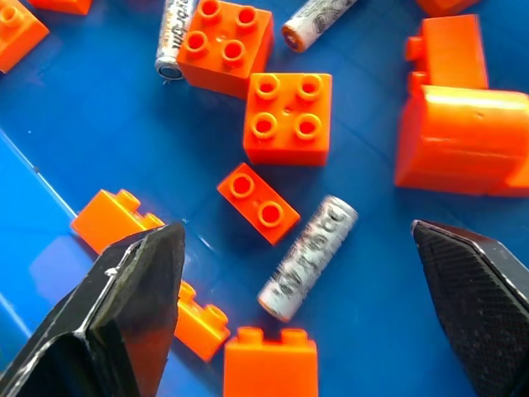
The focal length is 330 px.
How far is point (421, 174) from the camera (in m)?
0.107
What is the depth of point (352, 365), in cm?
10.9
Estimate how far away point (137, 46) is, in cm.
14.7
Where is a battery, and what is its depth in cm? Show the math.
Position in the image: (282, 297)
Edges: (270, 313), (344, 202)
Span in the image = sqrt((344 - 270)^2 + (313 - 202)^2) = 133 px
Real span: about 4.6 cm
Depth = focal length * real span / span in the image = 330 * 4.6 / 133 = 11.4 cm
